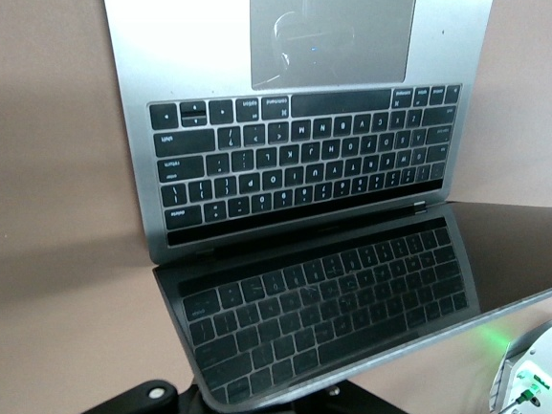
Operator: Find the distance between pixel (157, 301) and the camera.
Robot: 30 cm
Operator: depth check: pixel (106, 226) beyond pixel (319, 208)?
Robot: No
Operator: Tell me how far into the scene pixel (377, 241) sits, measured from the camera.
Robot: 28 cm
